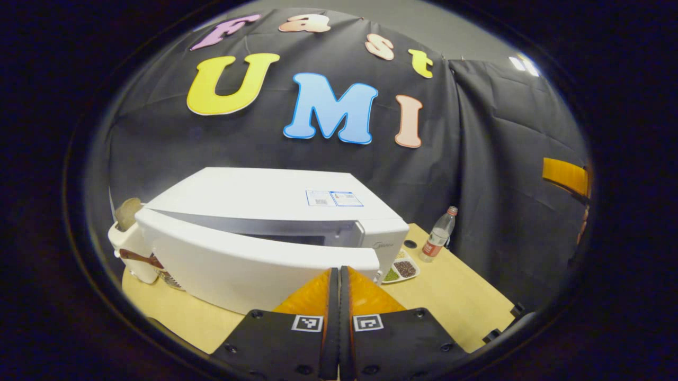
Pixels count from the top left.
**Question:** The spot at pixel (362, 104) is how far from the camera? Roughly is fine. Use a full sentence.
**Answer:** Measured from the camera, the spot at pixel (362, 104) is 63 cm away.

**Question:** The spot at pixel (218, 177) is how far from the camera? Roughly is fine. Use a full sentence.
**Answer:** Measured from the camera, the spot at pixel (218, 177) is 33 cm away.

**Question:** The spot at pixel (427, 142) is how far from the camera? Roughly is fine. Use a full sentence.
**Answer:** Measured from the camera, the spot at pixel (427, 142) is 82 cm away.

